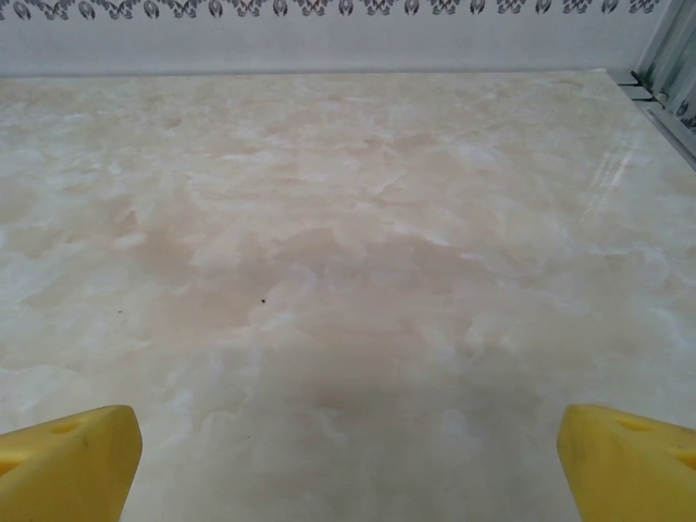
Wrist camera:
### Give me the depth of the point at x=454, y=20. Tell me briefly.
That's 0.394 m.

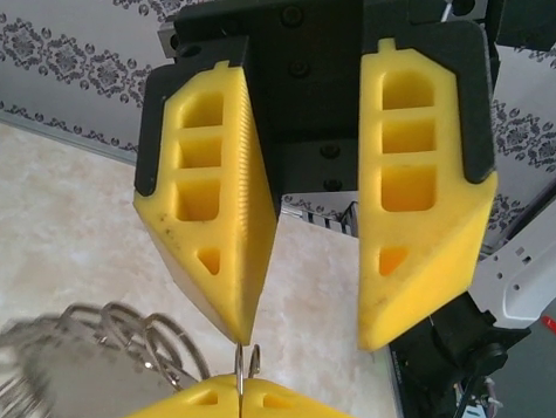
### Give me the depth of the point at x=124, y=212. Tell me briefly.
That's 0.567 m.

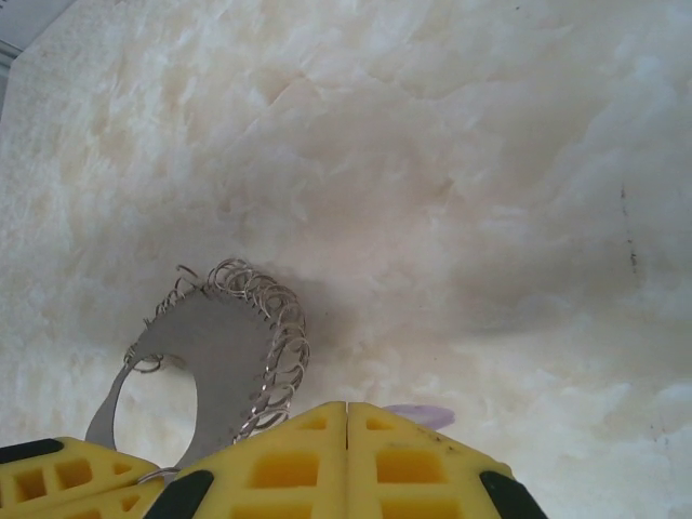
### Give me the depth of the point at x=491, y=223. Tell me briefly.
That's 0.180 m.

